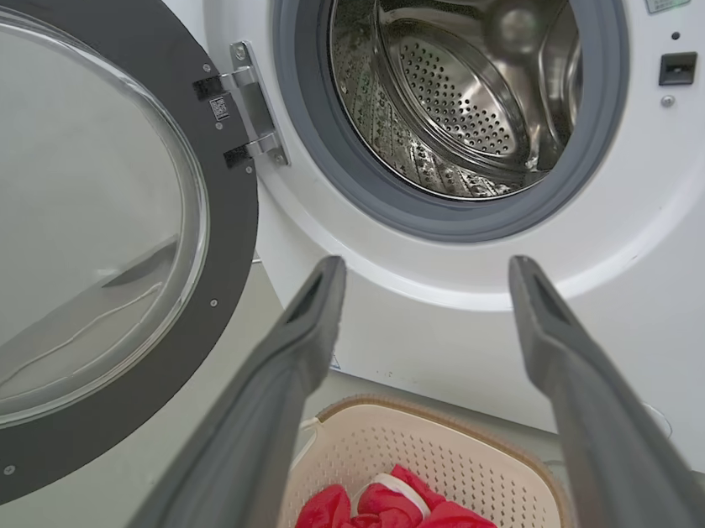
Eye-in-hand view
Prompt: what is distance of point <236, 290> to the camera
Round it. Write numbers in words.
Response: fifty-three centimetres

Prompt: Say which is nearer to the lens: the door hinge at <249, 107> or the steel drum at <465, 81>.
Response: the door hinge

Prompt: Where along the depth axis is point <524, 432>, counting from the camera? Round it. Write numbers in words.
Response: fifty-six centimetres

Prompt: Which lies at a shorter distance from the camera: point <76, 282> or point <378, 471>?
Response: point <76, 282>

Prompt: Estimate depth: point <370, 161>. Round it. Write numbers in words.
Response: fifty-two centimetres

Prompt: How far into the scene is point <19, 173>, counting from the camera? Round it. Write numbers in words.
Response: thirty-nine centimetres

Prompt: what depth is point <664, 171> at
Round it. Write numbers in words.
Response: twenty-nine centimetres

